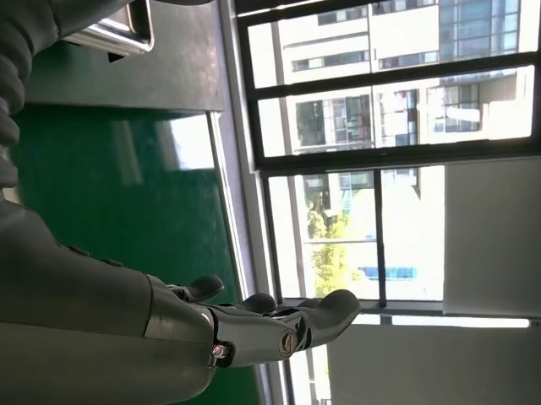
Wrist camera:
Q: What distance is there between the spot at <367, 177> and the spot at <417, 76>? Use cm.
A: about 56.7cm
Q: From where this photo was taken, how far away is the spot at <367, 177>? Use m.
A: about 2.034m
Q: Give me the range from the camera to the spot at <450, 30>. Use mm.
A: about 1754mm
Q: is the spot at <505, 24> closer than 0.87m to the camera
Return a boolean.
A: false
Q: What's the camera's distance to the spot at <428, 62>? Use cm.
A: about 181.1cm
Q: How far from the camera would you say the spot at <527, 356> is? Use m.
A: about 1.898m
